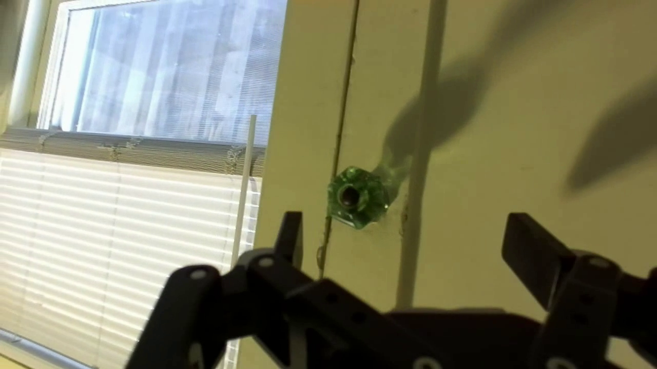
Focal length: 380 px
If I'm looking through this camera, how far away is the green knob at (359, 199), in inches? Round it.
Estimated at 7 in.
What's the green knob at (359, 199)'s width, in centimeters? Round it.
Maybe 3 cm.
